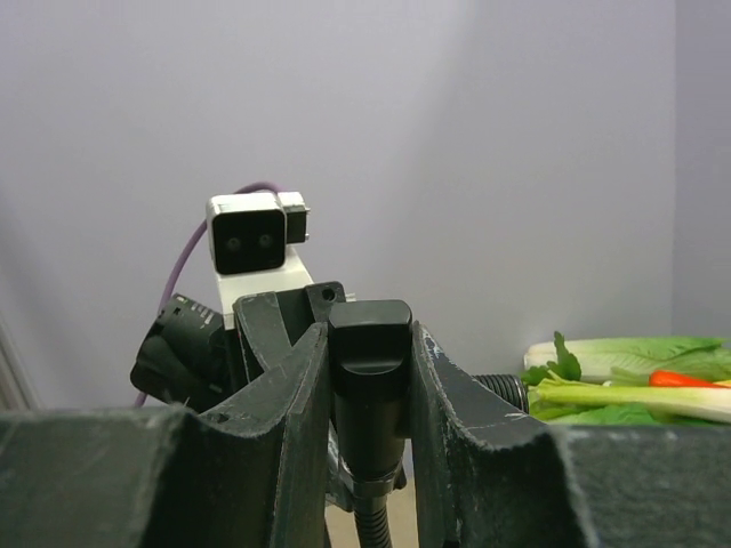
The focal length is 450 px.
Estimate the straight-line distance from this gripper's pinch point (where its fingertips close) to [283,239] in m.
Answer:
0.14

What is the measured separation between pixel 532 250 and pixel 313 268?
35.8cm

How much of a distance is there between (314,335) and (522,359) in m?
0.71

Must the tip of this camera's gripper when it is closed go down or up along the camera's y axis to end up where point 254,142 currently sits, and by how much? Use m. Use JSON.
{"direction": "up", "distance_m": 0.204}

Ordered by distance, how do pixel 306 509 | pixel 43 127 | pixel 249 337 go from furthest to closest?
1. pixel 43 127
2. pixel 249 337
3. pixel 306 509

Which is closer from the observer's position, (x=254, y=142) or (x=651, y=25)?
(x=254, y=142)

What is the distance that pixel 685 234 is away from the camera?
30.51 inches

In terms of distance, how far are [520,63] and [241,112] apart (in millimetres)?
408

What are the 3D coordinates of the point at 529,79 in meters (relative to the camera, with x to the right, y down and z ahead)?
(0.231, -0.302, 0.667)

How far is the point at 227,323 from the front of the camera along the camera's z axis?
0.813 ft

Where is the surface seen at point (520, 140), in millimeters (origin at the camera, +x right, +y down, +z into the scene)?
(223, -215, 685)

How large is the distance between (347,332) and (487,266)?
0.62 meters

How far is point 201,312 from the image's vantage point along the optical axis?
0.32 metres

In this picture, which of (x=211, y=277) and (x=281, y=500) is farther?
(x=211, y=277)

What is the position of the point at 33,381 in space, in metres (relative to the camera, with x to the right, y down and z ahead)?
(-0.460, 0.136, 0.599)

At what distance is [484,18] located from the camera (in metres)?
0.63

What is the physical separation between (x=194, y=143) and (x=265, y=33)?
0.552 ft

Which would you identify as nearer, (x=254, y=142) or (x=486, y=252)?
(x=254, y=142)

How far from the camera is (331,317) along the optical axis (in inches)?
5.32

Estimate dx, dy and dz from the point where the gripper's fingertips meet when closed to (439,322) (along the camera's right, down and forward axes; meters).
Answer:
(0.105, 0.049, 0.575)

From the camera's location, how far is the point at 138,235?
591 mm

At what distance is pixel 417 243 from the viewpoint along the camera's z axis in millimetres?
686

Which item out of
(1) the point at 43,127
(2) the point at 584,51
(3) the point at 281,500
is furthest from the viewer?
(2) the point at 584,51

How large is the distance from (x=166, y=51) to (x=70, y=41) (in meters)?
0.11

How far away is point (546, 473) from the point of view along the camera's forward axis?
0.119 feet

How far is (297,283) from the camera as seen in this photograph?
273 mm

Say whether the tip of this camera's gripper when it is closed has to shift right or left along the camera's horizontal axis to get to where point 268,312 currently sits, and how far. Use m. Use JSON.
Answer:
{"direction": "left", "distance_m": 0.055}
